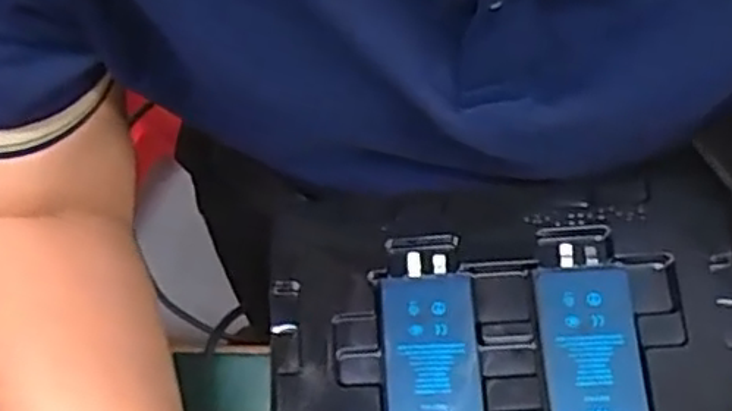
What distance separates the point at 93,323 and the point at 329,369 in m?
0.11

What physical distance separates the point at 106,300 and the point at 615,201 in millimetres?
243

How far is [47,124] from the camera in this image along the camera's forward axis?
1.045 feet

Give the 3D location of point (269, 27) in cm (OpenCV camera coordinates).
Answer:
(-3.2, -6.0, 27.0)

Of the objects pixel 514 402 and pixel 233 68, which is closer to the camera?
pixel 233 68

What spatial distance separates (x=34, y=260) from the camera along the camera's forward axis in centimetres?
34.3

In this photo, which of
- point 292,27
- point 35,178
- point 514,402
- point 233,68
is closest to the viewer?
point 292,27

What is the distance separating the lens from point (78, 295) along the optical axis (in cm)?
34.6

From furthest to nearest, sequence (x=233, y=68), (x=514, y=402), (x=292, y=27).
(x=514, y=402)
(x=233, y=68)
(x=292, y=27)

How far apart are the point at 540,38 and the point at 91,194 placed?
0.21m

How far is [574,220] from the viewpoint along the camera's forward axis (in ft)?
1.31

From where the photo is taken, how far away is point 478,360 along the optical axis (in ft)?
1.28

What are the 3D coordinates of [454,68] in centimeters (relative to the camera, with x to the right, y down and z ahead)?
(3.1, -5.0, 29.2)

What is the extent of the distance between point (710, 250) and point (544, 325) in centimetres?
8.5

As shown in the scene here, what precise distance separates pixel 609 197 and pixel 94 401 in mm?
253

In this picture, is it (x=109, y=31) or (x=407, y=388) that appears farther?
(x=407, y=388)

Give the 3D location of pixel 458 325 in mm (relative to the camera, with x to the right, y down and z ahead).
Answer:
(43, 56, 393)

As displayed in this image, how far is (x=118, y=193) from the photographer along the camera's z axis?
1.271 feet

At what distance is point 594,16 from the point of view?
0.893 feet

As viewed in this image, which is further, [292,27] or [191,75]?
[191,75]

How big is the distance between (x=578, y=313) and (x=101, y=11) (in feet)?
0.83

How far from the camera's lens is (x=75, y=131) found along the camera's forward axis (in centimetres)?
33.5

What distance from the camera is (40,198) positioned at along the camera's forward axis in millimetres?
342
